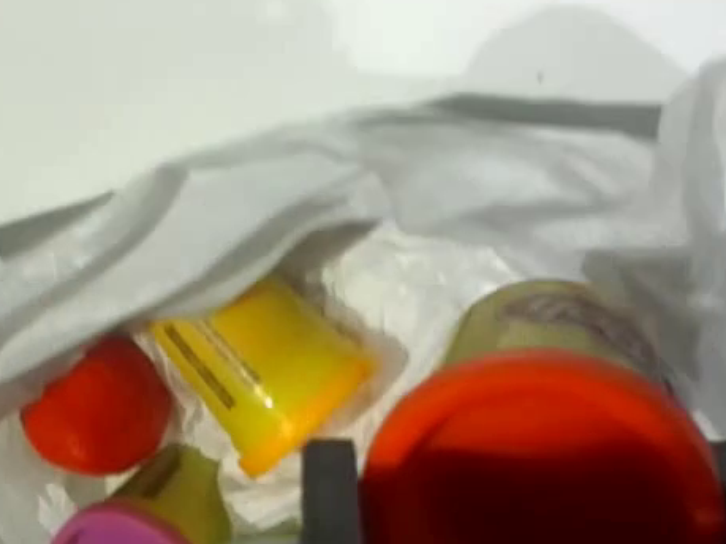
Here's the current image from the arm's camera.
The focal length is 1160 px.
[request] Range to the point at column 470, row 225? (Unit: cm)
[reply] 24.8 cm or so.
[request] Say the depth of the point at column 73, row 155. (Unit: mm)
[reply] The depth is 351 mm.
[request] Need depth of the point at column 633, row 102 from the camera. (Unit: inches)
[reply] About 12.0 in from the camera.
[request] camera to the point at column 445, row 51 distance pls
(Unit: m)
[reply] Estimated at 0.312 m.
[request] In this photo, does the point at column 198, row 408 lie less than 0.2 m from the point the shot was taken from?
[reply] No.
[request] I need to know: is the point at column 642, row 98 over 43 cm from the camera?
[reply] No.
